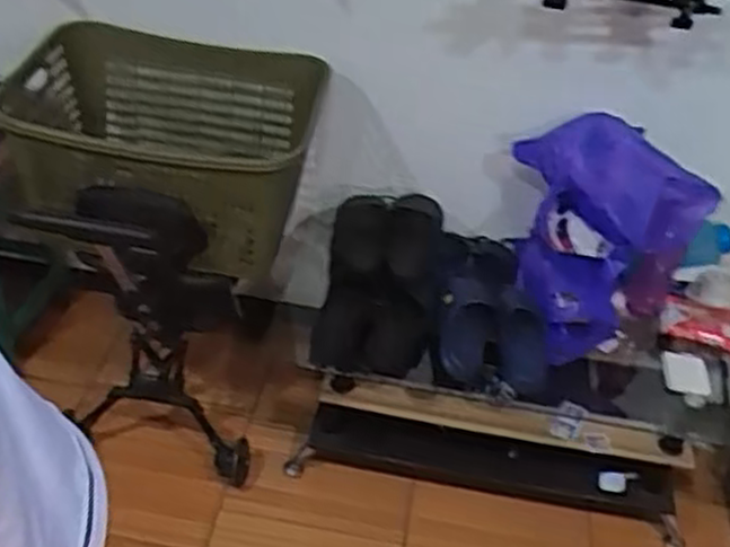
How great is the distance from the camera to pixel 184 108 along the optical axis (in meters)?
1.784

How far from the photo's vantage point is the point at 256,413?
2.013 metres

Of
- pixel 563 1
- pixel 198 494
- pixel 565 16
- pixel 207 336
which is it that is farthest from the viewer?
pixel 207 336

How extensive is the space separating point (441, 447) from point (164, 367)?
0.616 m

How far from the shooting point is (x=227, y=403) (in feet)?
6.686

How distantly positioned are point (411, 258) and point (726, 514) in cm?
90.1

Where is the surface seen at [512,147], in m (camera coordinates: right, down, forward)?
(0.301, -0.257, 1.777)

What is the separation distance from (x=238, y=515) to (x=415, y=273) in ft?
2.073

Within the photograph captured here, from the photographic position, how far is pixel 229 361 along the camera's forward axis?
2.077 meters

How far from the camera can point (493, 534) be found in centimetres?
184.7

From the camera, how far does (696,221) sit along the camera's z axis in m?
1.674

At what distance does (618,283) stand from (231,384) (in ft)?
2.981

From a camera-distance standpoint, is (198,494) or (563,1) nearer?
(563,1)

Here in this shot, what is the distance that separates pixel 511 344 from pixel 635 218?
0.335 m

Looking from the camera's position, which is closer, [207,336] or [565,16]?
[565,16]

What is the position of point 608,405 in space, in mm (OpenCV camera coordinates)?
(555, 301, 1991)

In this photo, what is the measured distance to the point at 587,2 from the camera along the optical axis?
1.599m

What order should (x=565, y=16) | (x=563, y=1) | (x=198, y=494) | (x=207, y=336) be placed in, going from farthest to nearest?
1. (x=207, y=336)
2. (x=198, y=494)
3. (x=565, y=16)
4. (x=563, y=1)

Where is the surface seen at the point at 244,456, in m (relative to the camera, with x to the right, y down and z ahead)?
(-0.256, 0.388, 1.840)

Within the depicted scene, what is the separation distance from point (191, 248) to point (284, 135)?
342mm

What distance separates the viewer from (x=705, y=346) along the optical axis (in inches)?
71.82

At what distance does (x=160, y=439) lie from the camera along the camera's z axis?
1.911 metres

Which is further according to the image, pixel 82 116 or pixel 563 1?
pixel 82 116
